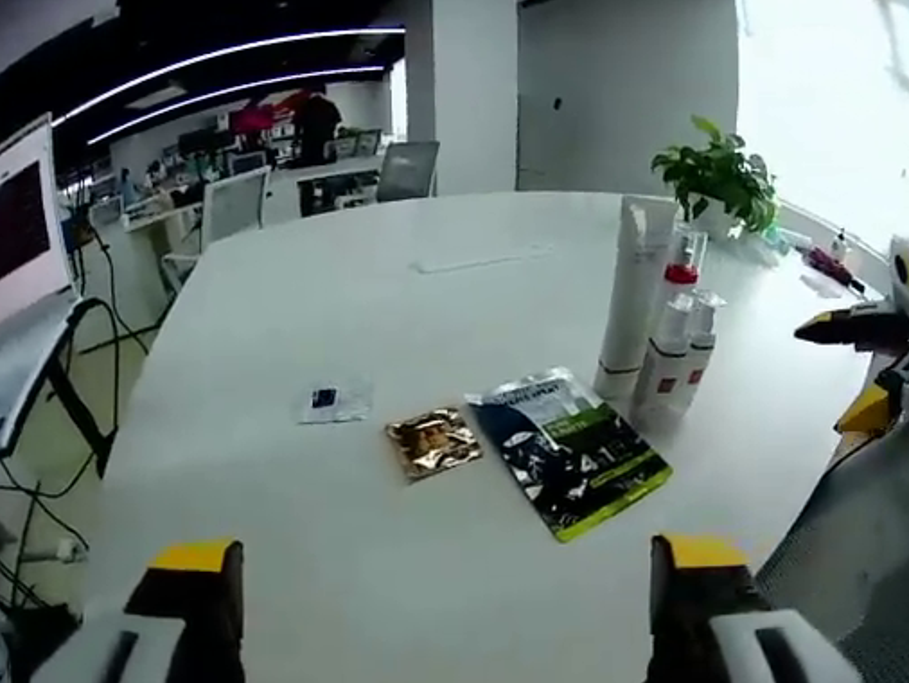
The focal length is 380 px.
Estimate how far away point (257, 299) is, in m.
0.54
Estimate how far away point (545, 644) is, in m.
0.17
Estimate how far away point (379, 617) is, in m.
0.19
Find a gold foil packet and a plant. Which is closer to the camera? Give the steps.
Gold foil packet: at (433, 441), depth: about 30.2 cm
Plant: at (721, 173), depth: about 70.1 cm
Compare the depths: 30.2 < 70.1
Closer to the camera: gold foil packet
